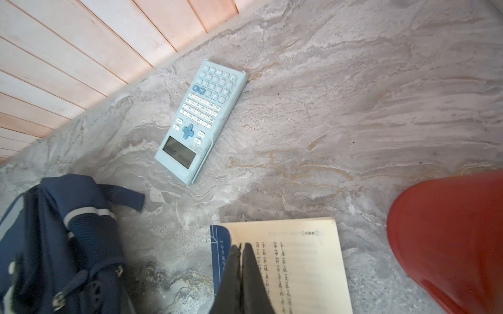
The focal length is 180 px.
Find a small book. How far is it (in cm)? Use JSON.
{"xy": [296, 245], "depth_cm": 16.8}
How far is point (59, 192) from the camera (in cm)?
25.3
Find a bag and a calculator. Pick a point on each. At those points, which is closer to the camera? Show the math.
Bag: at (63, 261), depth ~ 21.2 cm
Calculator: at (217, 86), depth ~ 24.7 cm
Compare the depths: 21.2 < 24.7
Answer: bag
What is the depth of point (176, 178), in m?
0.262
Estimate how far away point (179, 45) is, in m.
0.346
